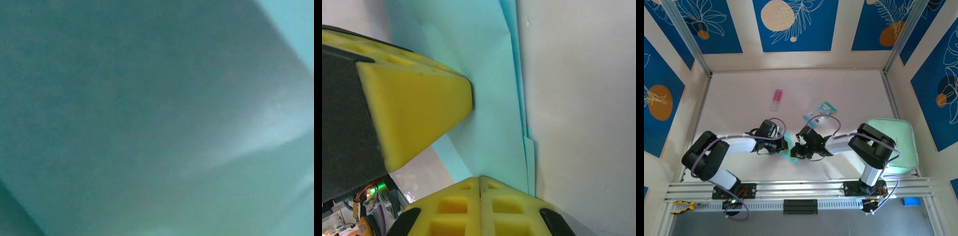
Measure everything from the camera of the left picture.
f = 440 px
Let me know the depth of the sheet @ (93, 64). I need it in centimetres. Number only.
5.8
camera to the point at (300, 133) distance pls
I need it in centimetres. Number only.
8.5
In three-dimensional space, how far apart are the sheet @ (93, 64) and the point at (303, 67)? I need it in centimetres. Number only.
4.2
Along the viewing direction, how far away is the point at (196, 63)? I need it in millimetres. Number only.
67
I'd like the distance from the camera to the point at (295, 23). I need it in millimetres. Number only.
77
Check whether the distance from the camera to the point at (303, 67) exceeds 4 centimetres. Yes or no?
yes
